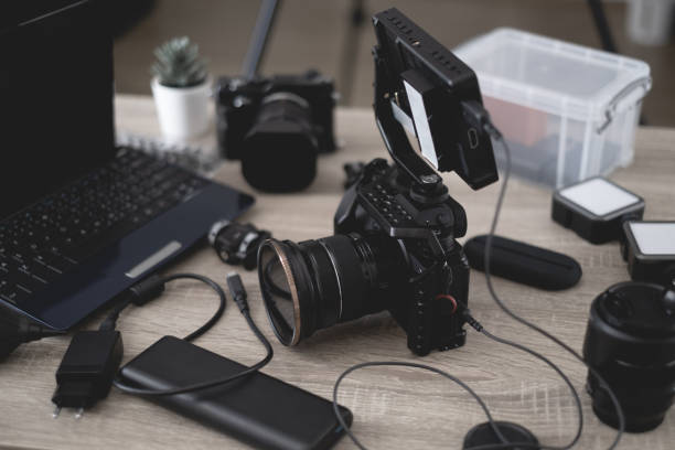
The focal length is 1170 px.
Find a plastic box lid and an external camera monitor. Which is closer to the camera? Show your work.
Plastic box lid: at (556, 74), depth ≈ 128.6 cm
External camera monitor: at (428, 102), depth ≈ 93.5 cm
Comparison: 93.5 < 128.6
Closer: external camera monitor
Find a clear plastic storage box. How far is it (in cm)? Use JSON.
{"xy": [558, 104], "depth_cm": 119.3}
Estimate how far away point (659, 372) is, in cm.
86.9
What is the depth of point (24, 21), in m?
1.047
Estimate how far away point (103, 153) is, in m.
1.211
